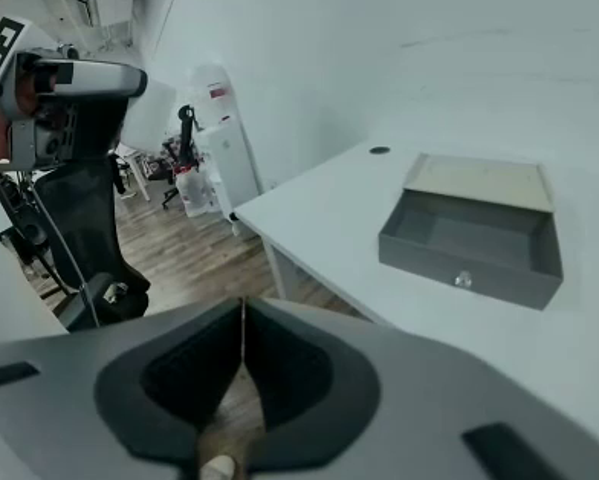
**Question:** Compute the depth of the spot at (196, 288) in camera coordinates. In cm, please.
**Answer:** Approx. 138.2 cm.

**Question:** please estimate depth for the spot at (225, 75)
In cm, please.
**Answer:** Approx. 123.1 cm.

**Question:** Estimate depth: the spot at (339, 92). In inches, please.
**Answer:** Approx. 29.7 in.

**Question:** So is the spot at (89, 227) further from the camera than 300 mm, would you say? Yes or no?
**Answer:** Yes.

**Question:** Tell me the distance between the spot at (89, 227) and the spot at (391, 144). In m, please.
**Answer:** Approx. 1.124 m.

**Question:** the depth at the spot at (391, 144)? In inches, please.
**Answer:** Approx. 27.7 in.

